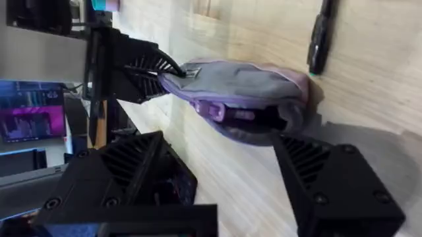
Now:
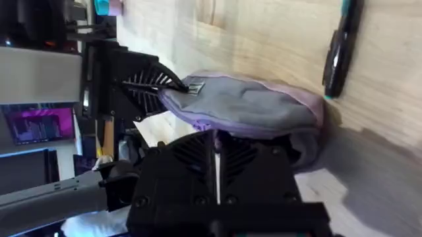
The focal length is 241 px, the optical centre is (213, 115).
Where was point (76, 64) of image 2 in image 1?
[81, 47]
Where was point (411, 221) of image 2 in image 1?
[381, 177]
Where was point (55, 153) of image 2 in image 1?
[44, 153]
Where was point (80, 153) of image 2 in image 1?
[71, 152]
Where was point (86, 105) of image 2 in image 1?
[90, 86]
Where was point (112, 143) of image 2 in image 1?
[104, 142]
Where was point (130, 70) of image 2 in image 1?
[133, 54]
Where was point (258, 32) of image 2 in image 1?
[250, 21]
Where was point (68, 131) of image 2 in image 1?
[59, 129]
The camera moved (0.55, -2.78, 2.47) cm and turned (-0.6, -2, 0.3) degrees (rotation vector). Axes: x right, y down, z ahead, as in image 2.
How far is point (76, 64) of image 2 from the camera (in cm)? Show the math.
Match in image 1: (81, 47)
Lens distortion: small
Corrected for the turn = (81, 47) rotated by (0.6, 2, -0.3) degrees = (91, 46)
Parallax in y = 46 - 64 = -18 px
Pixels from centre = 46 - 115 = -69 px
Depth = (focal length * move down - pixels from centre * move ahead) / parallax = (241 * (-2.78) - (-69) * 2.47) / (-18) = (-669.98 - (-170.43)) / (-18) = -499.55 / (-18) = 27.8 cm
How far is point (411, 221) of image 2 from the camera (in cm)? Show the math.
Match in image 1: (381, 177)
Lens distortion: small
Corrected for the turn = (381, 177) rotated by (0.6, 2, -0.3) degrees = (394, 175)
Parallax in y = 175 - 221 = -46 px
Pixels from centre = 175 - 115 = 60 px
Depth = (focal length * move down - pixels from centre * move ahead) / parallax = (241 * (-2.78) - 60 * 2.47) / (-46) = (-669.98 - 148.2) / (-46) = -818.18 / (-46) = 17.8 cm
